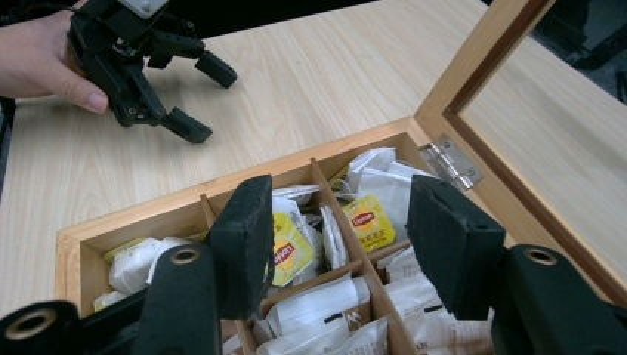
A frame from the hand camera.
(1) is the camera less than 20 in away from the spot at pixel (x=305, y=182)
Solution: Yes.
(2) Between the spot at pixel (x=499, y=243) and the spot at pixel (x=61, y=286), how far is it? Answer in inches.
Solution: Approximately 7.5 in.
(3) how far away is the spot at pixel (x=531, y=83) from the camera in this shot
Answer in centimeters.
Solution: Approximately 35.9 cm.
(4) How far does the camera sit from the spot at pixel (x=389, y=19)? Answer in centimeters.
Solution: Approximately 43.1 cm.
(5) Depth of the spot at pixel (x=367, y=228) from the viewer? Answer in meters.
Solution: Approximately 0.195 m.
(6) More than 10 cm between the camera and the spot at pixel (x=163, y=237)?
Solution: Yes.
